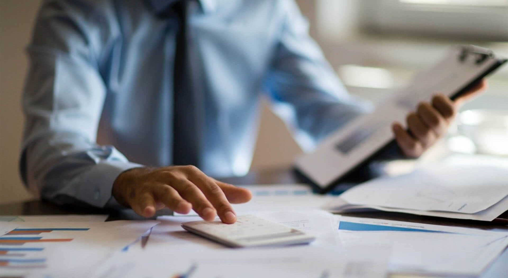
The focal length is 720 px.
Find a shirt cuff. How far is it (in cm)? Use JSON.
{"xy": [102, 183], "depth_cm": 83.3}
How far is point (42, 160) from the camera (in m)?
0.924
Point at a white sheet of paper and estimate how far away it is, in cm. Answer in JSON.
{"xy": [385, 115], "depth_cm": 104.3}
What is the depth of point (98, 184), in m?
0.836
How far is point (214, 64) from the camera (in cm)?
123.9
